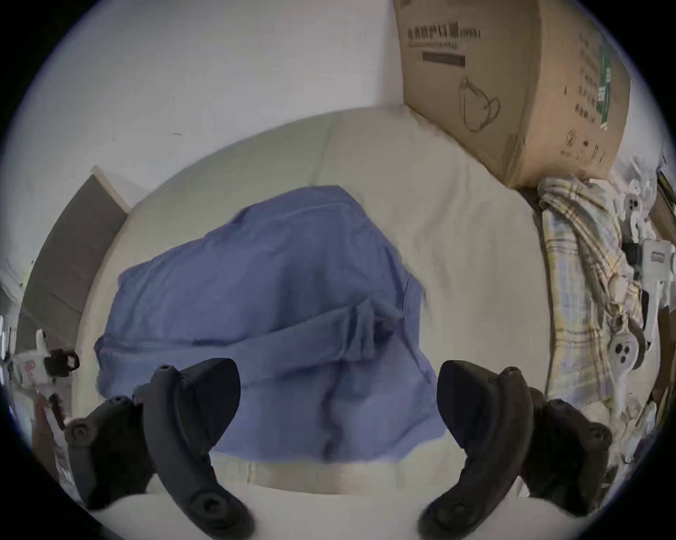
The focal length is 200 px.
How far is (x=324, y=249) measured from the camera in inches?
9.49

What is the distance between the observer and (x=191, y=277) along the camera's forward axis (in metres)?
0.259

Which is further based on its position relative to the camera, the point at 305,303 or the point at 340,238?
the point at 340,238

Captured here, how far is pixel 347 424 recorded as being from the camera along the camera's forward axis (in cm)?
14.5

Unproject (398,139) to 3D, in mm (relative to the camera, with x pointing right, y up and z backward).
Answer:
(141, 306, -397)

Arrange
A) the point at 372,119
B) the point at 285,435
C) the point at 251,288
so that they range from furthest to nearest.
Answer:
the point at 372,119 → the point at 251,288 → the point at 285,435

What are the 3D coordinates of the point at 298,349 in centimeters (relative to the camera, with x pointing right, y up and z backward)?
(-4.2, -8.3, -20.0)

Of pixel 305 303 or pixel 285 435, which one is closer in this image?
pixel 285 435

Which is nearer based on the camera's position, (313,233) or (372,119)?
(313,233)

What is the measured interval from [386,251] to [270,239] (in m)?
0.151

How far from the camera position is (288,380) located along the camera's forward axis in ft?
0.605

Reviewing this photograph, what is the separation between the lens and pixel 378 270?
22.1cm

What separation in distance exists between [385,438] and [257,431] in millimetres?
124

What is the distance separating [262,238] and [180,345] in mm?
195

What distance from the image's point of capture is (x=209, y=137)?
60.5cm

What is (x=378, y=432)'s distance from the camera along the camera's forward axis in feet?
0.452

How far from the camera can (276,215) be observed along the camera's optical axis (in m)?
0.273

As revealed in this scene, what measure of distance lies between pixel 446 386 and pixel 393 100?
2.936ft

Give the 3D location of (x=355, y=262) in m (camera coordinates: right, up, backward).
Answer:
(0.020, 0.009, -0.227)

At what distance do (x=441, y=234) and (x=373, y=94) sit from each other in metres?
0.699

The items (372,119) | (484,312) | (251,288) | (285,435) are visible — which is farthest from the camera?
(372,119)

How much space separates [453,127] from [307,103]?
521 mm

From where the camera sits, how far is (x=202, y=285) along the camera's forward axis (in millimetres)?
248
